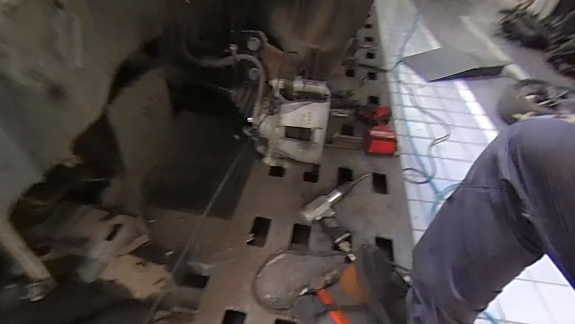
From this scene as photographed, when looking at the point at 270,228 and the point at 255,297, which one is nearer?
the point at 255,297

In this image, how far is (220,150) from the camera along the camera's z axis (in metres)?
0.830

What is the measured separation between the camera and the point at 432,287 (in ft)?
1.984

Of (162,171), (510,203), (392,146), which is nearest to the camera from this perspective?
(510,203)

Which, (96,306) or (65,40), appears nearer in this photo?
(65,40)

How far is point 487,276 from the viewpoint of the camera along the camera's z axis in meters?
0.529

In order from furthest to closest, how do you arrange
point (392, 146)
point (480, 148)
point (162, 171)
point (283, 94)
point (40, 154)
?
point (480, 148), point (392, 146), point (162, 171), point (283, 94), point (40, 154)

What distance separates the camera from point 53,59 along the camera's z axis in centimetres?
33.3

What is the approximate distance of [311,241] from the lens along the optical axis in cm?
91.0

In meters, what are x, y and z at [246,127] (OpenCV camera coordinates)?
(-0.108, -0.090, 0.818)

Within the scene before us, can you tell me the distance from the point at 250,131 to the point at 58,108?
502 mm

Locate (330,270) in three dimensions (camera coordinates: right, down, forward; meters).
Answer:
(0.118, 0.291, 0.836)

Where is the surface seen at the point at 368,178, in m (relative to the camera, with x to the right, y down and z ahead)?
(0.302, 0.060, 1.146)

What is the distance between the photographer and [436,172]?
2.170m

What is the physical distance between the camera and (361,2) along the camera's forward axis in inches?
37.26

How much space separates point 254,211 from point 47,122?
0.705 meters

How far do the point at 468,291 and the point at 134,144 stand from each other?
2.231 feet

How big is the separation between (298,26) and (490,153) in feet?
2.744

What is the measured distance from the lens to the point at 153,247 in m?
0.860

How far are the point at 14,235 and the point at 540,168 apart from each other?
82.6cm

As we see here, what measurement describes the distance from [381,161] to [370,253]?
2.056 feet

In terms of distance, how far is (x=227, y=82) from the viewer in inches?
29.17

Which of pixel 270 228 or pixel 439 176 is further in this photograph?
pixel 439 176
